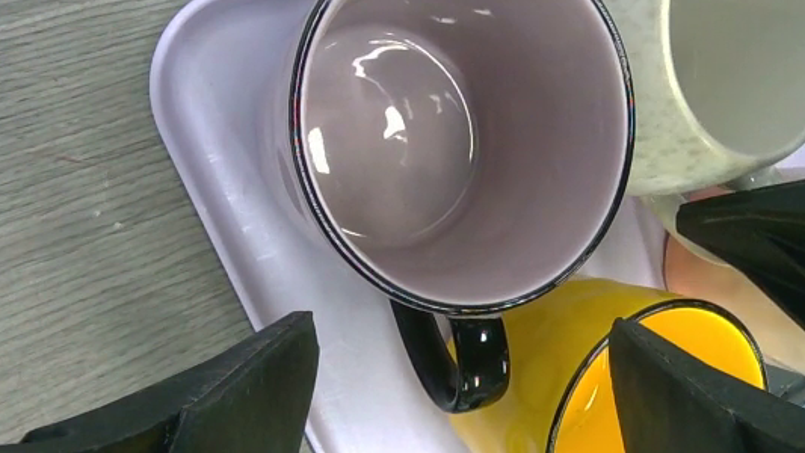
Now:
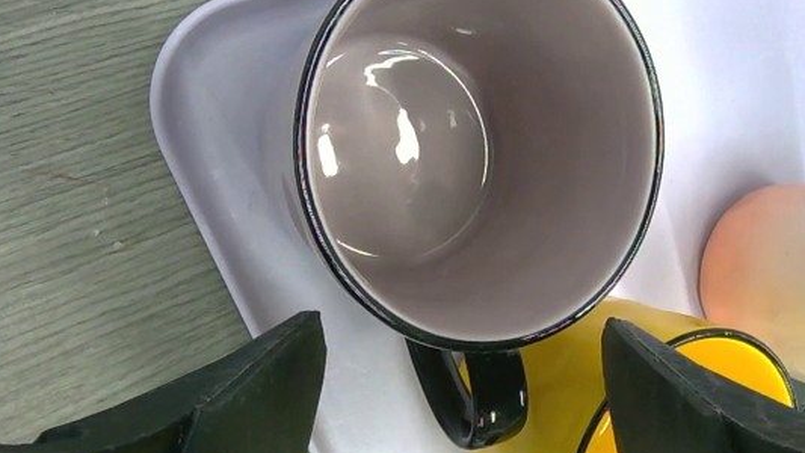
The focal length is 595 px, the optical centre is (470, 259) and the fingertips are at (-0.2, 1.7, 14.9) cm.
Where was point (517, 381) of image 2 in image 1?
[499, 346]
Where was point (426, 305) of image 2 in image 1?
[415, 275]
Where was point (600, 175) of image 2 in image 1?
[575, 152]
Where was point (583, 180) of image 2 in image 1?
[560, 157]
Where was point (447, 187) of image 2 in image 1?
[435, 171]
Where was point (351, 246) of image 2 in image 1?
[345, 228]
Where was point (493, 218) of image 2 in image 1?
[479, 199]
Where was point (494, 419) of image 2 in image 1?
[478, 383]
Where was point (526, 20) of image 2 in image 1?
[505, 8]
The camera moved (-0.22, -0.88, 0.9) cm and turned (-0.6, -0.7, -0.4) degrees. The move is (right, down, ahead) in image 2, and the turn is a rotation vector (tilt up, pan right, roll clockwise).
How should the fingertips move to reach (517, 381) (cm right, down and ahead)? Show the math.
In image 1: (499, 346)
Lens distortion: small
Corrected for the turn = (499, 346) rotated by (0.6, 0.7, 0.4) degrees = (506, 340)
Disparity in y = 340 - 381 = -41 px
Pixels from centre = 340 - 259 = 81 px
Depth = (focal length * move down - pixels from centre * move ahead) / disparity = (595 * (-0.88) - 81 * 0.9) / (-41) = (-523.6 - 72.9) / (-41) = -596.5 / (-41) = 14.5 cm
Right of the camera = (x - centre x) * depth / focal length = (517 - 470) * 14.5 / 595 = 1.1 cm
Down from the camera = (y - centre y) * depth / focal length = (381 - 259) * 14.5 / 595 = 3.0 cm
From the fingertips = (right, down, depth) - fingertips = (1.1, 3.0, 14.5) - (-0.2, 1.7, 14.9) = (1.3, 1.3, -0.4) cm
Between the fingers? yes
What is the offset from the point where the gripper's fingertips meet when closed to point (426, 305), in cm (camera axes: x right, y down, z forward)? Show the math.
In image 1: (415, 275)
Lens distortion: small
Corrected for the turn = (415, 275) rotated by (0.6, 0.7, 0.4) degrees = (422, 268)
Disparity in y = 268 - 305 = -37 px
Pixels from centre = 268 - 259 = 9 px
Depth = (focal length * move down - pixels from centre * move ahead) / disparity = (595 * (-0.88) - 9 * 0.9) / (-37) = (-523.6 - 8.1) / (-37) = -531.7 / (-37) = 14.4 cm
Right of the camera = (x - centre x) * depth / focal length = (426 - 470) * 14.4 / 595 = -1.1 cm
Down from the camera = (y - centre y) * depth / focal length = (305 - 259) * 14.4 / 595 = 1.1 cm
From the fingertips = (right, down, depth) - fingertips = (-1.1, 1.1, 14.4) - (-0.2, 1.7, 14.9) = (-0.9, -0.6, -0.5) cm
Between the fingers? yes
